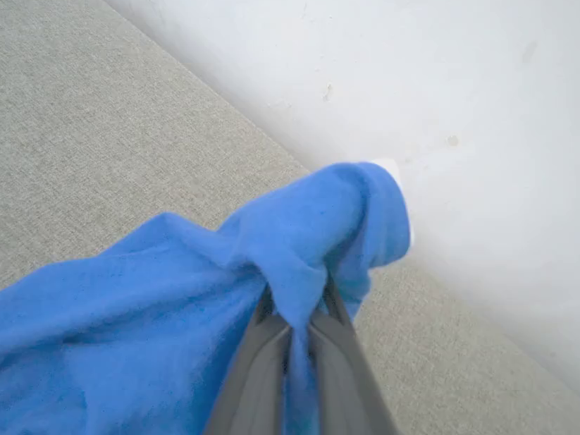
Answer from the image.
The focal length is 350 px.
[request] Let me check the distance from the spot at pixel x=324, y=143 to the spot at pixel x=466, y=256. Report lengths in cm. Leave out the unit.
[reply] 20.2
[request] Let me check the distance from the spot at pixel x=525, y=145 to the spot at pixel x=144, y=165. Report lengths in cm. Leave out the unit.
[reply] 28.8
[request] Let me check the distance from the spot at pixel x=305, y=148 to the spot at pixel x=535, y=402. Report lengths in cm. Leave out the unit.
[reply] 32.9
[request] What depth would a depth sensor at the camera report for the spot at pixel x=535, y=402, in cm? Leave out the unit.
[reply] 25.6
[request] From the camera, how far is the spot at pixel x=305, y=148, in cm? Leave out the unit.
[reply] 42.1
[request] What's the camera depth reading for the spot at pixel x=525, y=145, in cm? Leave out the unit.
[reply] 27.1
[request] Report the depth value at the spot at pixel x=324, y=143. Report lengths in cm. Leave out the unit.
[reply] 39.9
